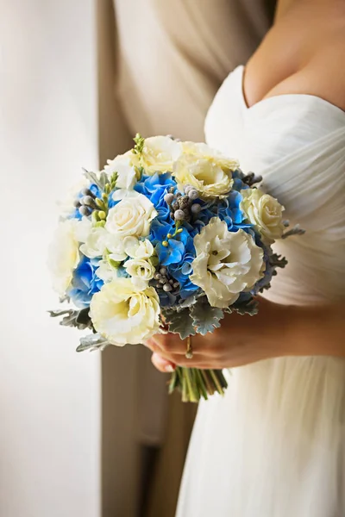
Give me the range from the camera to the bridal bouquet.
76.5cm
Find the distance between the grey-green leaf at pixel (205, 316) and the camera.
78.2cm
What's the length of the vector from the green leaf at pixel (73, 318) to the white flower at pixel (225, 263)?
18.2cm
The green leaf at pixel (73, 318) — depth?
83.7cm
